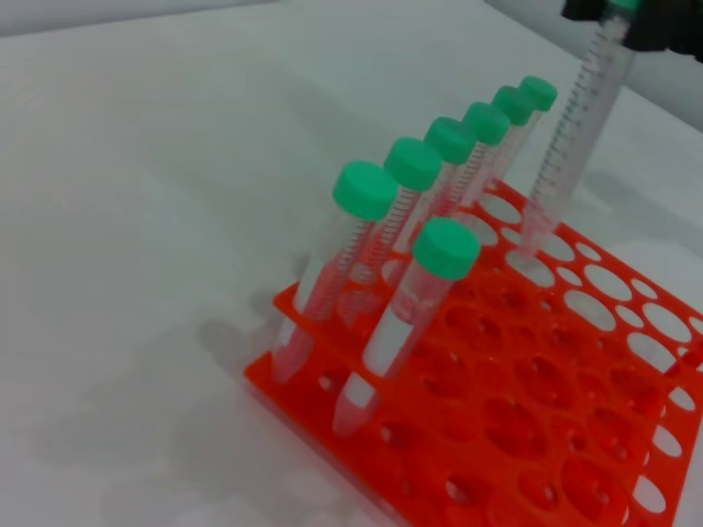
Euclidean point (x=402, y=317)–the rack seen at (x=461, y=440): 5 cm
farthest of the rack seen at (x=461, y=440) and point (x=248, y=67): Point (x=248, y=67)
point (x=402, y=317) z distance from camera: 24 cm
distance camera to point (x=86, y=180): 36 cm
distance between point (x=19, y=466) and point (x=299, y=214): 21 cm
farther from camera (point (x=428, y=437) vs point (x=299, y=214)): Point (x=299, y=214)
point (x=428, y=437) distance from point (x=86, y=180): 23 cm
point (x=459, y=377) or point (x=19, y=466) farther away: Point (x=459, y=377)
